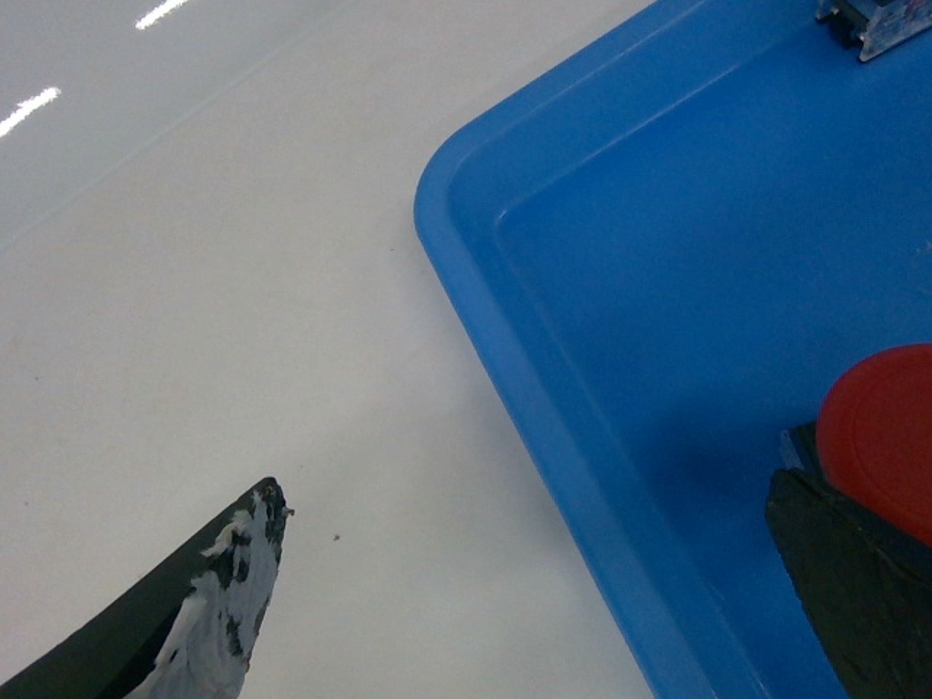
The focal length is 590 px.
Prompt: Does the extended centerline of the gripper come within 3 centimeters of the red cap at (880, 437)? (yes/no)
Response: No

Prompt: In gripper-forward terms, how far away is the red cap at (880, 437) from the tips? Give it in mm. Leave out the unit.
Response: 11

